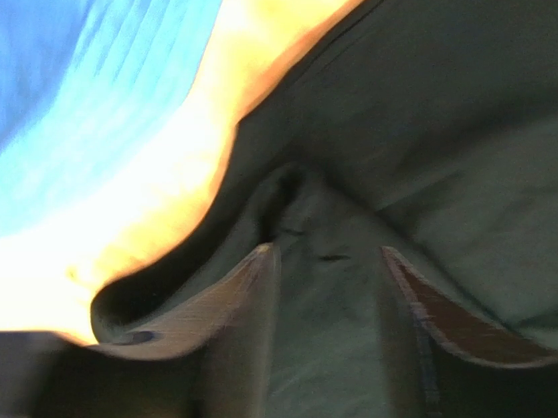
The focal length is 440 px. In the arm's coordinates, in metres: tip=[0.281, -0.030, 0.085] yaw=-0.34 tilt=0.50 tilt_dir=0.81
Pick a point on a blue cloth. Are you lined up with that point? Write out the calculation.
Blue cloth: pixel (25, 79)
Going straight down, the gripper lands at: (294, 177)
Offset right in the image: about -0.091 m
Offset up in the image: about 0.057 m
Image right, in the arm's axes = (cos(yaw), sin(yaw)) = (cos(-0.34), sin(-0.34)) = (0.943, -0.333)
Image up, in the arm's axes = (-sin(yaw), cos(yaw)) = (0.333, 0.943)
Move = offset right * image right + offset up * image up = -0.091 * (0.943, -0.333) + 0.057 * (0.333, 0.943) = (-0.067, 0.084) m
New position = tip + move = (0.281, -0.030) + (-0.067, 0.084) = (0.214, 0.054) m
Length of the move = sqrt((-0.067)^2 + 0.084^2) = 0.107 m
Lined up (within 0.02 m)? 0.107 >= 0.02, so no
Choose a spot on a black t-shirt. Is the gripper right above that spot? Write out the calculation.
Black t-shirt: pixel (518, 129)
Going straight down, the gripper lands at: (294, 177)
Offset right in the image: about 0.121 m
Offset up in the image: about 0.020 m
Image right, in the arm's axes = (cos(yaw), sin(yaw)) = (cos(-0.34), sin(-0.34)) = (0.943, -0.333)
Image up, in the arm's axes = (-sin(yaw), cos(yaw)) = (0.333, 0.943)
Move = offset right * image right + offset up * image up = 0.121 * (0.943, -0.333) + 0.020 * (0.333, 0.943) = (0.121, -0.021) m
New position = tip + move = (0.281, -0.030) + (0.121, -0.021) = (0.402, -0.051) m
Length of the move = sqrt(0.121^2 + (-0.021)^2) = 0.123 m
Lined up (within 0.02 m)? 0.123 >= 0.02, so no
